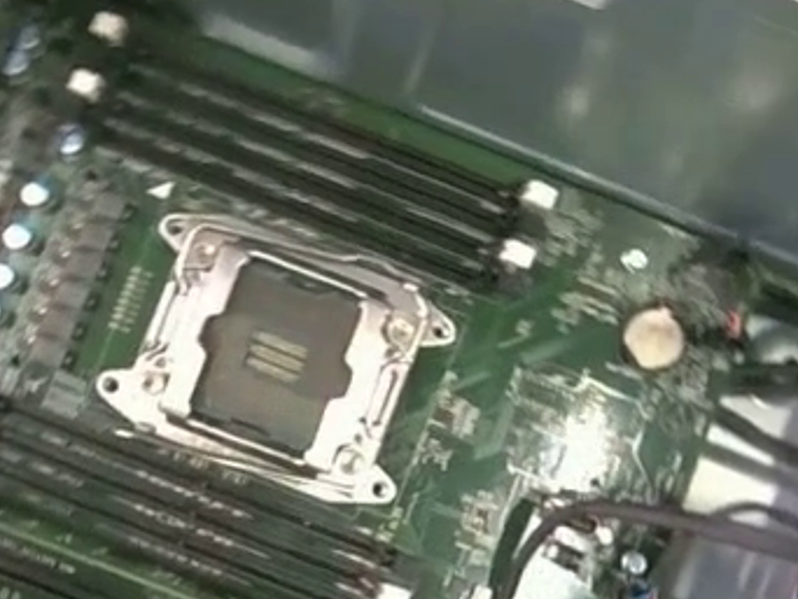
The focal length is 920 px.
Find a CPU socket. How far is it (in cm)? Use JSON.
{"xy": [285, 341], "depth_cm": 30.1}
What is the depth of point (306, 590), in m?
0.295
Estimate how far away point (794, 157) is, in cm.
23.1
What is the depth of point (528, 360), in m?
0.305
